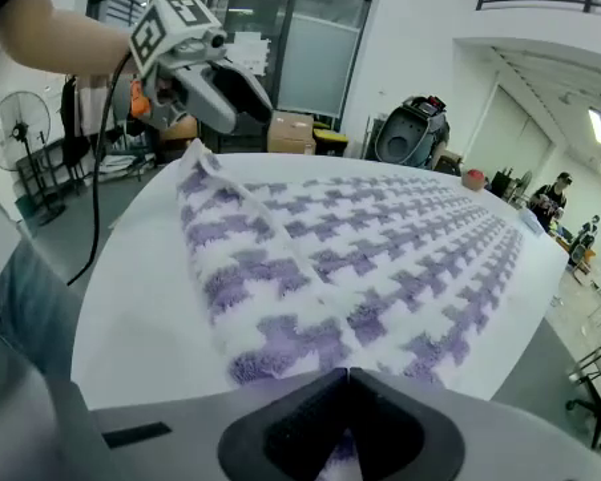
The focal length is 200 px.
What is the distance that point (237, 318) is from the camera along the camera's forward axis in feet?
0.413

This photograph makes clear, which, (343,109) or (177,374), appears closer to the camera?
(177,374)

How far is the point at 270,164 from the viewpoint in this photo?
42.0cm

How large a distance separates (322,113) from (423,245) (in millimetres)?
3253

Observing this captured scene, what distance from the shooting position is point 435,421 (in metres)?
0.038

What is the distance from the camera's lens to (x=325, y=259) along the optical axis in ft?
0.586

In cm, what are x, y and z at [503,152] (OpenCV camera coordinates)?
(420.4, -217.3, 287.3)

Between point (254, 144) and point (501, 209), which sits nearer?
point (501, 209)

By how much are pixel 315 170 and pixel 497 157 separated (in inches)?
203.31

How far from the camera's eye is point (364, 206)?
0.914ft

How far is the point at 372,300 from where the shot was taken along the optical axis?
143 millimetres

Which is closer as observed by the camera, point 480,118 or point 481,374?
point 481,374

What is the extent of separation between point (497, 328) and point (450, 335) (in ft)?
0.229

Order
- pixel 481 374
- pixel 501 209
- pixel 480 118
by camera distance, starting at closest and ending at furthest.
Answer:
pixel 481 374
pixel 501 209
pixel 480 118

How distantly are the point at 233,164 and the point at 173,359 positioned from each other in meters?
0.381

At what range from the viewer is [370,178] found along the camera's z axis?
1.305 feet

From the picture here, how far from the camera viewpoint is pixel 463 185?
625 mm

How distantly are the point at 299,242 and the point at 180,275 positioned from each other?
11.0 cm

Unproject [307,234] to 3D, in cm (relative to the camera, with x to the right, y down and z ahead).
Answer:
(0.7, -0.6, 20.9)

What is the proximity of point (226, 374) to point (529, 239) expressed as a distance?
0.693 metres

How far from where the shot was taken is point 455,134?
2692 mm

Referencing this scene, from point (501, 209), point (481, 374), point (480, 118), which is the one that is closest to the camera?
point (481, 374)

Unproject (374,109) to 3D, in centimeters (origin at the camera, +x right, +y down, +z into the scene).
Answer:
(94.7, -190.6, 253.0)
